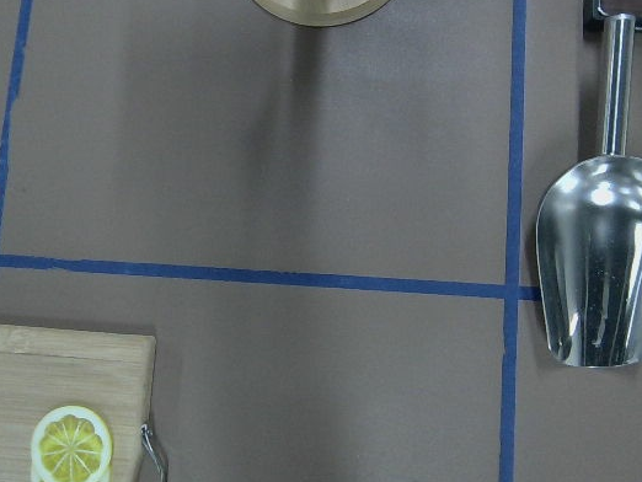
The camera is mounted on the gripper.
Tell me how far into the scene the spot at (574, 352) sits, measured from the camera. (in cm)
39.5 cm
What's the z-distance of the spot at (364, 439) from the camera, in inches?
16.3 in
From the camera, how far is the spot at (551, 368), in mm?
412 mm
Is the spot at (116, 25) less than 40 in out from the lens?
yes
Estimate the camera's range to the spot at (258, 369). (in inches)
16.7 in
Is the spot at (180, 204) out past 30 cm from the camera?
yes
